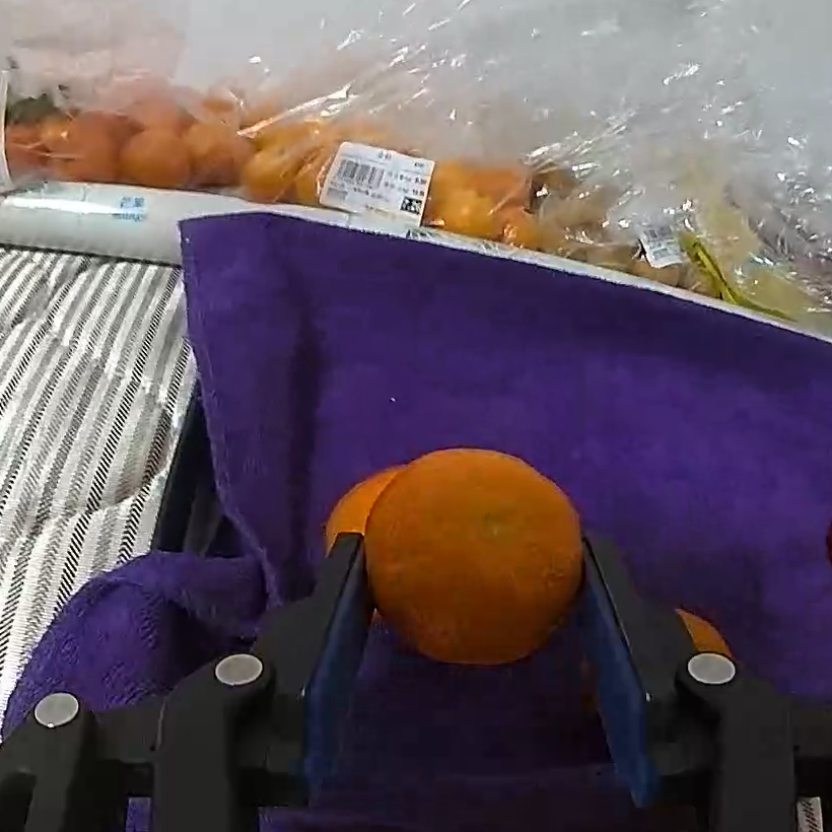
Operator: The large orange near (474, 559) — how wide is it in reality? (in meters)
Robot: 0.038 meters
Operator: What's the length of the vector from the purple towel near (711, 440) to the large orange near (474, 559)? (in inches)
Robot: 7.6 inches
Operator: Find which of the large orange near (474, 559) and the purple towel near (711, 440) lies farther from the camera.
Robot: The purple towel
